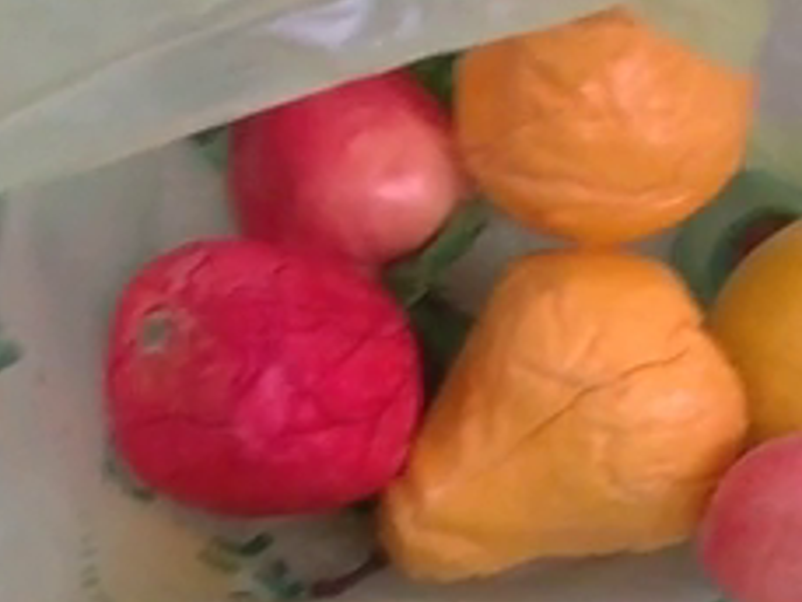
(1) Quick one: the red fruit at pixel (264,372) narrower than 10 centimetres? (yes/no)
Solution: yes
(2) To be centred horizontally in the shot, must the red fruit at pixel (264,372) move to the right or to the left?
Solution: right
